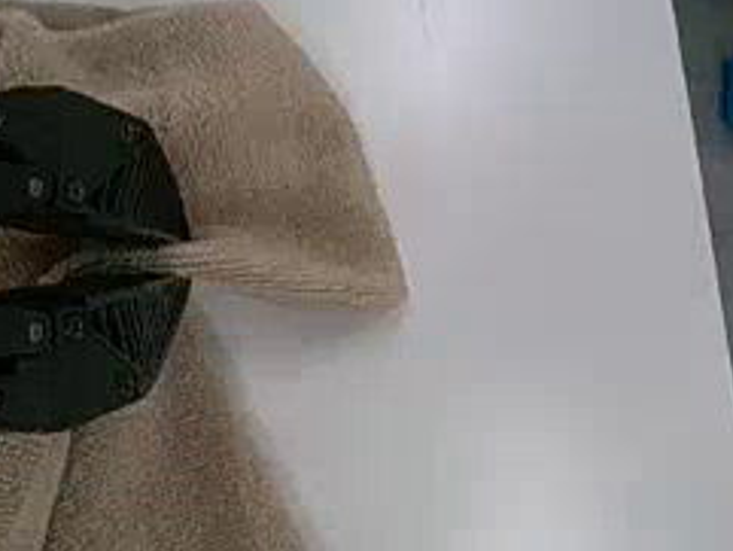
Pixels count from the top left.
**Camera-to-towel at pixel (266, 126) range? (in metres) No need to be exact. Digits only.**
0.23

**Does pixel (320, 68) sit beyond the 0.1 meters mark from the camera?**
yes

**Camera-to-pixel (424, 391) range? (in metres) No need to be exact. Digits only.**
0.27

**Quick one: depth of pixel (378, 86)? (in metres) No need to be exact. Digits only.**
0.27

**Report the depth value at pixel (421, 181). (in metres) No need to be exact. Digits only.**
0.28

